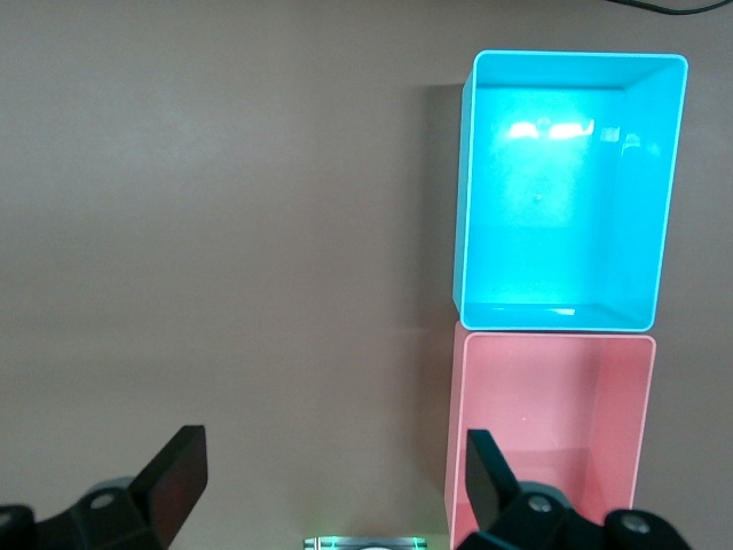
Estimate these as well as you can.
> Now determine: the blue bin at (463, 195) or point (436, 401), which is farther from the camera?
Point (436, 401)
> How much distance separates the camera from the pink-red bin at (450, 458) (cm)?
About 64.1 centimeters
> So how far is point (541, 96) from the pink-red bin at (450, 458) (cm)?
About 52.1 centimeters
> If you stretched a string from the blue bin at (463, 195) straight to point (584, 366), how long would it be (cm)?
About 32.4 centimeters
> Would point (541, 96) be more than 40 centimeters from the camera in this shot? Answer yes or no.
Yes
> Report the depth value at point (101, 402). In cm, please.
About 65.9 centimeters
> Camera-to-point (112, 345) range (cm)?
About 64.4 centimeters
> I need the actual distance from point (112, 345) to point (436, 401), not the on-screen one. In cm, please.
About 48.5 centimeters
